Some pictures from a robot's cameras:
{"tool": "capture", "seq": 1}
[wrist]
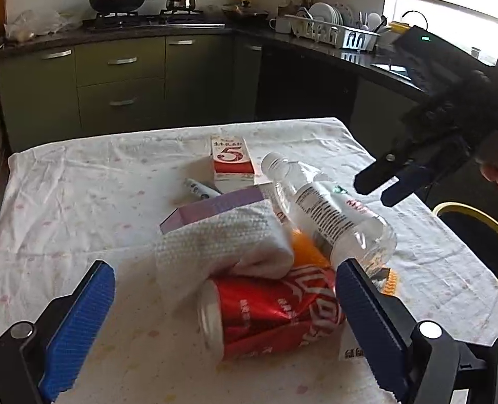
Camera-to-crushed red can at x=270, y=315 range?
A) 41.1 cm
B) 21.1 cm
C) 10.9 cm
B)
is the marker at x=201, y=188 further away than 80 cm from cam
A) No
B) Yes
A)
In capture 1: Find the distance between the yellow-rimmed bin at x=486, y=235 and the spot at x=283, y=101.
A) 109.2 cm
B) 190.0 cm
A)
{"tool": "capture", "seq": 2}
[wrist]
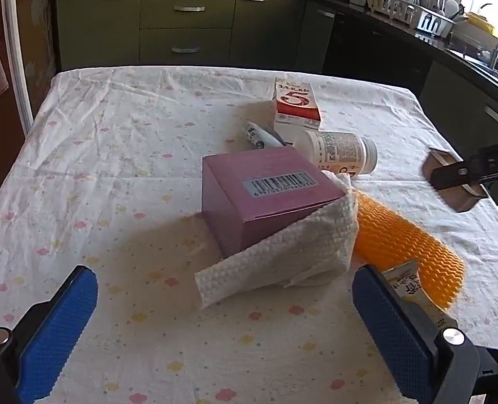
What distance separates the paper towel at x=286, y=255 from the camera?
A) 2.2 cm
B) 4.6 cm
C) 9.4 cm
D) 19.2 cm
D)
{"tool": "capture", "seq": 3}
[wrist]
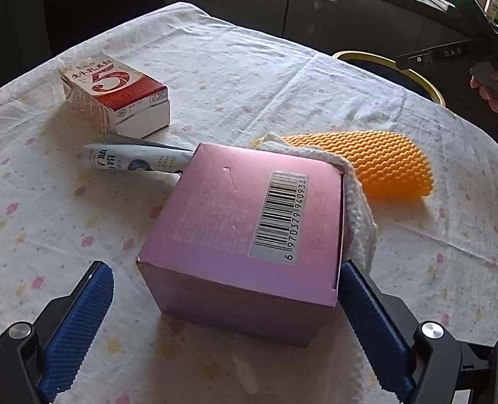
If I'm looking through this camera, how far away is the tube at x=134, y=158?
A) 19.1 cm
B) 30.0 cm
A)
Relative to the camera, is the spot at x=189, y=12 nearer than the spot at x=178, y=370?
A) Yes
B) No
B)
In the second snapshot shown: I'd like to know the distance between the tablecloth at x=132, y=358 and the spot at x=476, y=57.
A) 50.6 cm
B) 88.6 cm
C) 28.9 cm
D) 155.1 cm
D)
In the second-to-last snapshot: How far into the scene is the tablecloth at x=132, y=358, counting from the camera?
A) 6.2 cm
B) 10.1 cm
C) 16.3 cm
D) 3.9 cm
C)
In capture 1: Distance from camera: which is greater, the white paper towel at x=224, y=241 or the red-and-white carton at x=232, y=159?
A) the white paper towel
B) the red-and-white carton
B)
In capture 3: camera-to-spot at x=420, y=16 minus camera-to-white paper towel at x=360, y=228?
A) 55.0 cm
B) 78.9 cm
A)
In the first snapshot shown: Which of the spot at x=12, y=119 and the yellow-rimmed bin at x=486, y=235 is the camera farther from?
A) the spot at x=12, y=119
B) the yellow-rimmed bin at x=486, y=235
A)
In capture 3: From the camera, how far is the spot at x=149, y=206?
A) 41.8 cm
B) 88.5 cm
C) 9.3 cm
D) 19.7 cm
D)
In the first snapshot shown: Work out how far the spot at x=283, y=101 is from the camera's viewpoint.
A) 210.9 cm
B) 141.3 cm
B)
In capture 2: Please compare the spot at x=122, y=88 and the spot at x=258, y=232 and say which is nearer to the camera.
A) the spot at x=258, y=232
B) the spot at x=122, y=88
A)
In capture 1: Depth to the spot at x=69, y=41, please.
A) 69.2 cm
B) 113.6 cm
B)
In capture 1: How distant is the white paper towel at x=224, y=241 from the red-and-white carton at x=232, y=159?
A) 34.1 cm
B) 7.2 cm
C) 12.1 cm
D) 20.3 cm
D)
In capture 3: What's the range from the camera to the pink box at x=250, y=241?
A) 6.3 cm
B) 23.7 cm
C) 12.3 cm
C)
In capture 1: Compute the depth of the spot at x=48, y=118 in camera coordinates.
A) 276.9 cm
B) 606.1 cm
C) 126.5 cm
C)
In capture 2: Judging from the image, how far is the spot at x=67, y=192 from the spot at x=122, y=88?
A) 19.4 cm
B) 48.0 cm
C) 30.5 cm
A)
